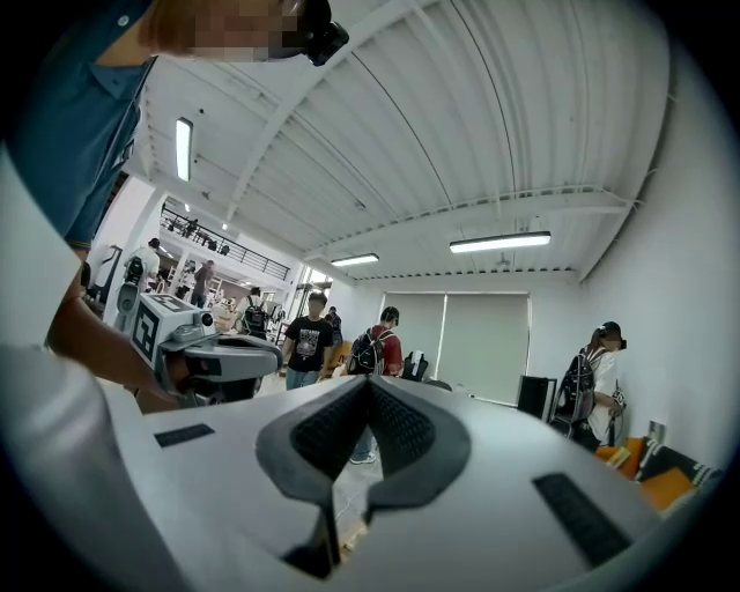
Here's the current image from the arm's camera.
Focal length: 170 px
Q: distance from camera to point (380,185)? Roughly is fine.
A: 1.80 m.
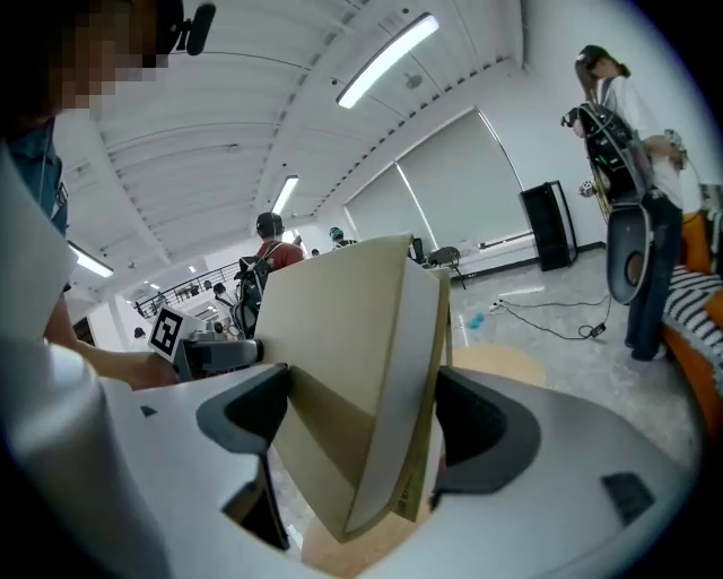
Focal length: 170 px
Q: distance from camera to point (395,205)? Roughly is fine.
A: 3.25 m.
